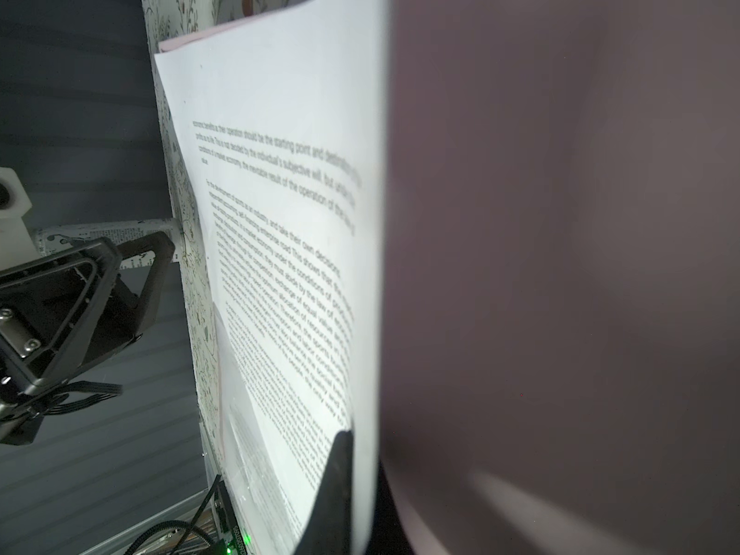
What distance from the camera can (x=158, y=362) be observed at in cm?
57.2

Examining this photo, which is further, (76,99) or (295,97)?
(76,99)

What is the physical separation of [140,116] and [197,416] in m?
0.550

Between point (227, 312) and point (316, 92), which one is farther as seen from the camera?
point (227, 312)

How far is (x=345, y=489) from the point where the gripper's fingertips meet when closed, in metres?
0.026

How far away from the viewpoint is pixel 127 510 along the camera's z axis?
25.00 inches

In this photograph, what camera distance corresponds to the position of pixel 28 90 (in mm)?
364

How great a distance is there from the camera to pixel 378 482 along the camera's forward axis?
72 millimetres

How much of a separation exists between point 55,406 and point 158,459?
55.1 cm

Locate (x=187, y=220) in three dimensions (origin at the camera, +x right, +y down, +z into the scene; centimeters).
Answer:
(-21.9, -6.4, 36.1)

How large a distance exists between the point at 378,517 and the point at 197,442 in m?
0.790

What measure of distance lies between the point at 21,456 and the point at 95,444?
0.094m

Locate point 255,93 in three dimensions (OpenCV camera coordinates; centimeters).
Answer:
(-3.6, -5.5, 9.5)

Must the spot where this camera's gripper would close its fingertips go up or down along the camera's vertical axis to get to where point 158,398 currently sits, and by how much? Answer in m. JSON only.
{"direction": "down", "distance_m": 0.173}

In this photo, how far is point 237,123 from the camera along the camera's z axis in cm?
11.3

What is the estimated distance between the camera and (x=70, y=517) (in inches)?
22.38

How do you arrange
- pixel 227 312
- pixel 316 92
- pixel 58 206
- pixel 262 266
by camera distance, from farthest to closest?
1. pixel 58 206
2. pixel 227 312
3. pixel 262 266
4. pixel 316 92

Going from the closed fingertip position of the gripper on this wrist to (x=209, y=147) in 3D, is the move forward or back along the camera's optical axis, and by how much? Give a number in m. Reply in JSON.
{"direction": "forward", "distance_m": 0.056}

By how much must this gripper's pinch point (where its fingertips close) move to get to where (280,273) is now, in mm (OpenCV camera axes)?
(-31, -50, 30)

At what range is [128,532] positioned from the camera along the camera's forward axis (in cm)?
64.4

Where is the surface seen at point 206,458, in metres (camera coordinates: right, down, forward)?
(-0.348, 0.360, 0.655)

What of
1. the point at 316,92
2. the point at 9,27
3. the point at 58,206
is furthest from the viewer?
the point at 58,206

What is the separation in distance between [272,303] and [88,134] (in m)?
0.483

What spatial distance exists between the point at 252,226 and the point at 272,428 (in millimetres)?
123

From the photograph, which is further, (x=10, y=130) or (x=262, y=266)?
(x=10, y=130)

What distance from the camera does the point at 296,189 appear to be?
93 millimetres

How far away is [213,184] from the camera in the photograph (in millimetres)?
163
